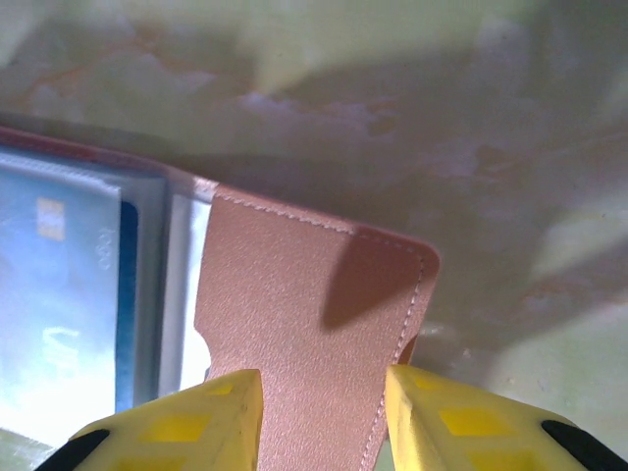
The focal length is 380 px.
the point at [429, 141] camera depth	4in.
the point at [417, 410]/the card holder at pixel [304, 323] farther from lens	The card holder at pixel [304, 323].
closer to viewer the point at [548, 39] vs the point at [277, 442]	The point at [548, 39].
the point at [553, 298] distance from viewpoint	4in.
